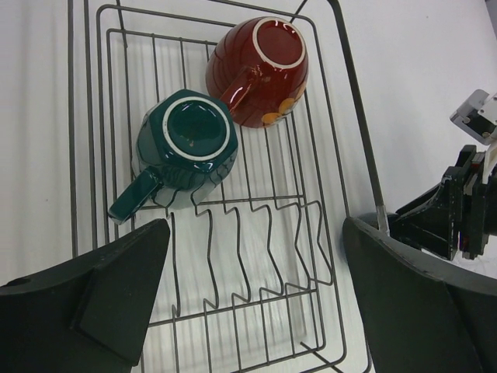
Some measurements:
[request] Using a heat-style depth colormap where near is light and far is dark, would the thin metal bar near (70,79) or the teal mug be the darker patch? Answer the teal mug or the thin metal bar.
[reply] The thin metal bar
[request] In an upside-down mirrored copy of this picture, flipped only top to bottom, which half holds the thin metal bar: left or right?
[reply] Left
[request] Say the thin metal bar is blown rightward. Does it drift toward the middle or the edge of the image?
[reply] The middle
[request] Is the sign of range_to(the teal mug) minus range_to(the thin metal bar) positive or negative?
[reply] Negative
